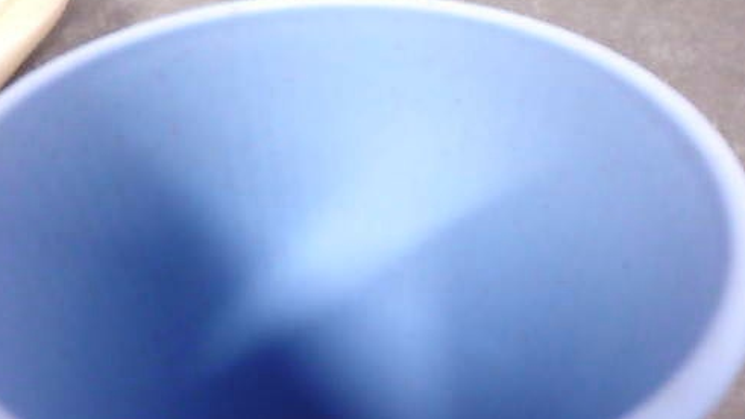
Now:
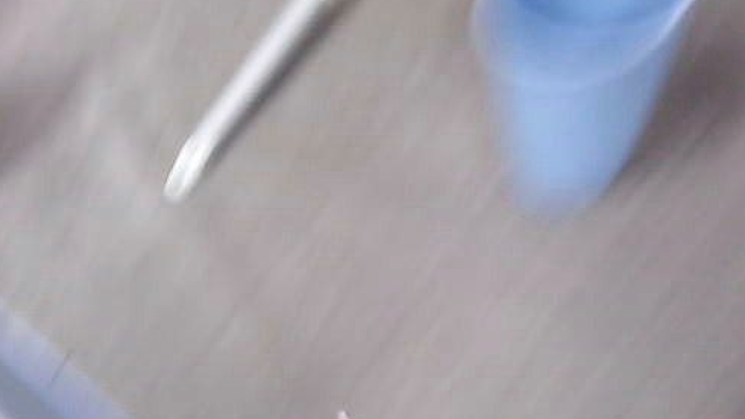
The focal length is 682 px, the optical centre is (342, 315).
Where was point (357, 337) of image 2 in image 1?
out of view
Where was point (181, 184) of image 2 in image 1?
out of view
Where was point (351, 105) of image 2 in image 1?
out of view
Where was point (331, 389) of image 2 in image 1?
out of view
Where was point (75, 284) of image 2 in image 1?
out of view
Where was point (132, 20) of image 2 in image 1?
out of view
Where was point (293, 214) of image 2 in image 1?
out of view
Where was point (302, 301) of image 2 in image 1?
out of view
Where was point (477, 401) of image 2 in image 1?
out of view
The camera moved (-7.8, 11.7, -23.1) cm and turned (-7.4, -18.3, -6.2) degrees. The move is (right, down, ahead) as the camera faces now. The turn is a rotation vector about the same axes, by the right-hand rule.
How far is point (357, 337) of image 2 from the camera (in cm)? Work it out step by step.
Match in image 1: out of view, so can't triangulate
Estimated depth ≈ 36.4 cm
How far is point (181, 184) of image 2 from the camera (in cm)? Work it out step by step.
Match in image 1: out of view, so can't triangulate
Estimated depth ≈ 44.2 cm
